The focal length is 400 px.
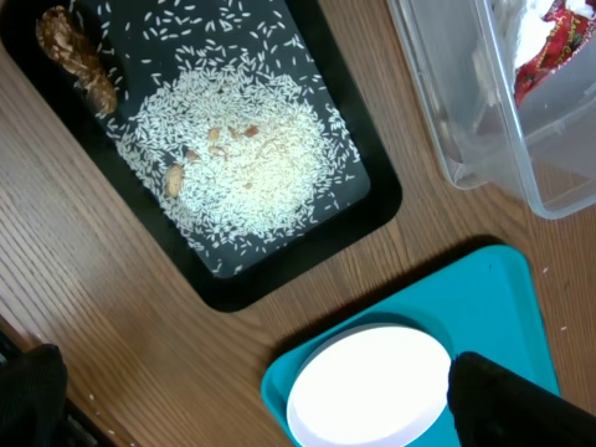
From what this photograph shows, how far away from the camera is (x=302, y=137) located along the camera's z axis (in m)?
0.33

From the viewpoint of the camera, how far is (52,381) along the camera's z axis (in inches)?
3.35

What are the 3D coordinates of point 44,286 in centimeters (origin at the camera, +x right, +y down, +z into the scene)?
(-21.7, 5.4, 32.5)

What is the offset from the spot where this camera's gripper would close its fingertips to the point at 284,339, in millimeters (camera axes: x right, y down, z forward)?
(-4, 84, 316)

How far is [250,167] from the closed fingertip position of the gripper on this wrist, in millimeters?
251

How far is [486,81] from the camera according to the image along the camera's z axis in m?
0.31

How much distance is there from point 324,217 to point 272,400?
0.21 metres

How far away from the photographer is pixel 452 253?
1.383 feet

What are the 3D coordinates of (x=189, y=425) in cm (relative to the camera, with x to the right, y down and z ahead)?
(-11.7, 21.7, 42.2)

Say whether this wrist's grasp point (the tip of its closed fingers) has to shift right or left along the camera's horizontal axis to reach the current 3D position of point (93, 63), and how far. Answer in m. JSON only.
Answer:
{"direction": "left", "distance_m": 0.128}

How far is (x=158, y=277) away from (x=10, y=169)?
144 mm

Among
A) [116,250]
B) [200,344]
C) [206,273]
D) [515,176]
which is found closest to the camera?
[515,176]

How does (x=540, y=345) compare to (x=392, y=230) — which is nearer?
(x=392, y=230)

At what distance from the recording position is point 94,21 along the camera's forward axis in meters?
0.26

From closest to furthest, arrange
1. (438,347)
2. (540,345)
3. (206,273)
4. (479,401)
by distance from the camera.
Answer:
(479,401) → (206,273) → (438,347) → (540,345)

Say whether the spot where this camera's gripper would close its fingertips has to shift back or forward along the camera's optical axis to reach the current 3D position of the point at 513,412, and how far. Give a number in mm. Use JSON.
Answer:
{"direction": "back", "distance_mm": 18}

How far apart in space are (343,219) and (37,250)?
0.26 meters

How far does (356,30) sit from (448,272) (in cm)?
25.3

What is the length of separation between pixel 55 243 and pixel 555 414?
34.5 centimetres

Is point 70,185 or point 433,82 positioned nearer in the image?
point 70,185

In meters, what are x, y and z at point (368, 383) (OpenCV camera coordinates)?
(0.077, 0.177, 0.455)

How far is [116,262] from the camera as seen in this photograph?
1.097 ft

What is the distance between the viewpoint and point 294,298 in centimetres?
39.5

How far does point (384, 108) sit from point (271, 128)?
97 mm

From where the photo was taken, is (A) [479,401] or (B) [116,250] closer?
(A) [479,401]

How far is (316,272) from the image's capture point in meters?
0.39

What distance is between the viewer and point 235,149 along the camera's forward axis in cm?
32.1
